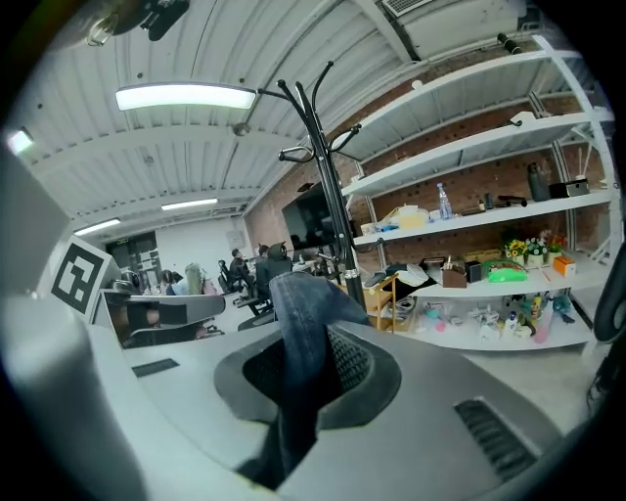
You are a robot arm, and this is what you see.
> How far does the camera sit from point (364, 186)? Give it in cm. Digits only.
101.5
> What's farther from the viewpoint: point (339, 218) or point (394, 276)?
point (394, 276)
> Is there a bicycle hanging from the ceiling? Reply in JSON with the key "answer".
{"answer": "no"}
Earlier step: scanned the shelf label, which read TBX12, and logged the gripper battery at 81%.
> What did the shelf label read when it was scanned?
The shelf label read TBX12.
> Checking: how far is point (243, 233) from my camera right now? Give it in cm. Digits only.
477.8
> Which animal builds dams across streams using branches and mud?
Beavers build dams across streams using branches and mud.
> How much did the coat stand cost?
Can't tell from the photo.
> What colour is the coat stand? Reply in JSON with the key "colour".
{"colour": "black"}
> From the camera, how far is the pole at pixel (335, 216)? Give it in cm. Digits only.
43.3
